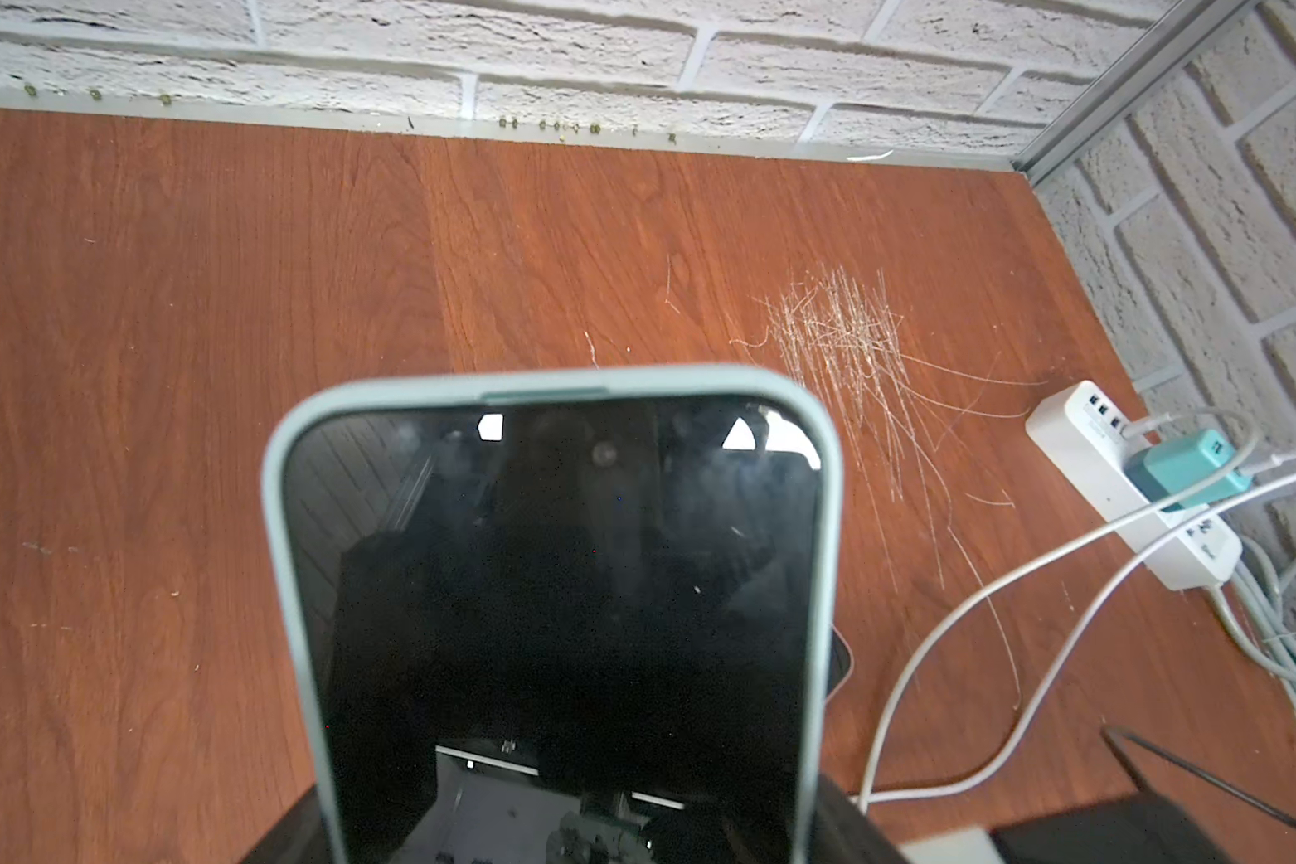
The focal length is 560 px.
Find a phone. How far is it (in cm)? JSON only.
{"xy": [528, 795], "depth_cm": 8.4}
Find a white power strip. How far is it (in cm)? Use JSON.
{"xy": [1075, 426], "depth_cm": 41.4}
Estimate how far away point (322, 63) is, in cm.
38.1
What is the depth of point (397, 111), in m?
0.42
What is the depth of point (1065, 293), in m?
0.51
